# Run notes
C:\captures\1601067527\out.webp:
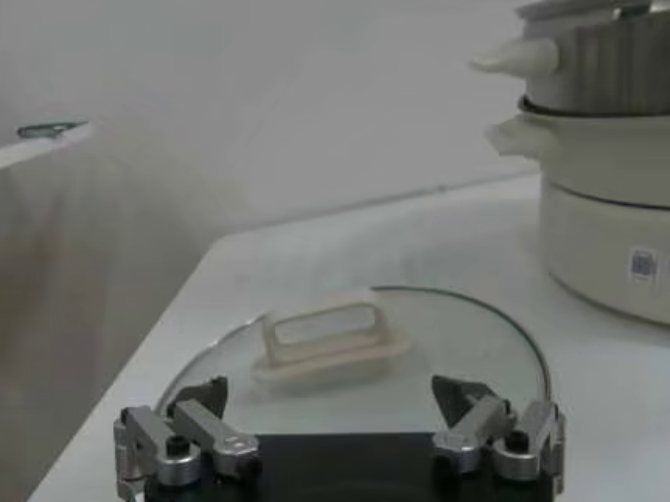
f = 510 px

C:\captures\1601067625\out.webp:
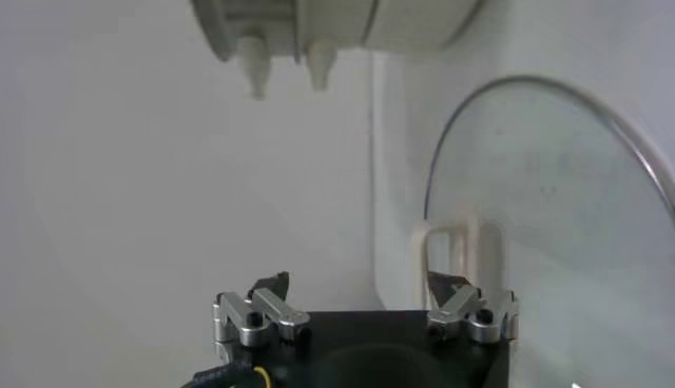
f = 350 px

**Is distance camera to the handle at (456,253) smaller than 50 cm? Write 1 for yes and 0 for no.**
1

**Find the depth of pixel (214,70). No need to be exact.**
approximately 61 cm

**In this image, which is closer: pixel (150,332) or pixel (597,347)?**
pixel (597,347)

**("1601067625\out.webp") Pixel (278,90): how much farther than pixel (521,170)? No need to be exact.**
approximately 39 cm

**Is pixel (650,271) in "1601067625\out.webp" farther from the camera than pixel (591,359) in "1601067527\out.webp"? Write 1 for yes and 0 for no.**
0

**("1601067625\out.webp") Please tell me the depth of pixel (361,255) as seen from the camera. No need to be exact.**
approximately 71 cm

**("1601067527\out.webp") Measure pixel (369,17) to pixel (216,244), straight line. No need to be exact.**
approximately 37 cm

